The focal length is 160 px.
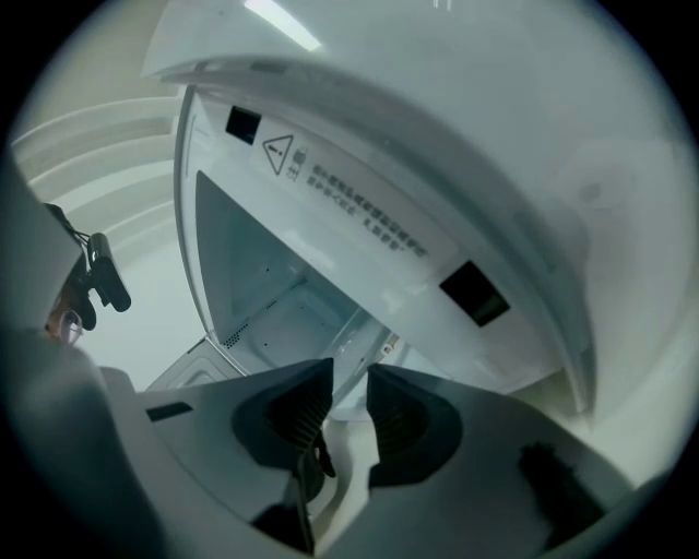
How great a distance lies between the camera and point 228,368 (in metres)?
0.226

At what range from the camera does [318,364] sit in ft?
0.306

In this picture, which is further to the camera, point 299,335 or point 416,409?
point 299,335

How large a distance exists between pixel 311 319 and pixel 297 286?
0.297ft

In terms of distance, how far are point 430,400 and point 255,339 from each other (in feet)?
1.052

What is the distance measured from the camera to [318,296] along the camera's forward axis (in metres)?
0.433

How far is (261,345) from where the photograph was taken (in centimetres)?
28.2

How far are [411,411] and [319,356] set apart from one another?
0.306 meters

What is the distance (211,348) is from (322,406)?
262mm

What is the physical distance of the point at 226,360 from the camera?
23.0cm

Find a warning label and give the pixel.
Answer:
(329, 181)

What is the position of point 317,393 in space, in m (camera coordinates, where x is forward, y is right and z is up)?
(0.085, -0.019, -0.068)

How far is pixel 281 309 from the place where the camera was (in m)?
0.343

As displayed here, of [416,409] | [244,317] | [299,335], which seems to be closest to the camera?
[416,409]

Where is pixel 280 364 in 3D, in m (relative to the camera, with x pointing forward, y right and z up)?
(0.280, -0.134, -0.163)

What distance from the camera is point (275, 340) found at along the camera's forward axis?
0.993 ft

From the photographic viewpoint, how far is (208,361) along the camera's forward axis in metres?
0.208
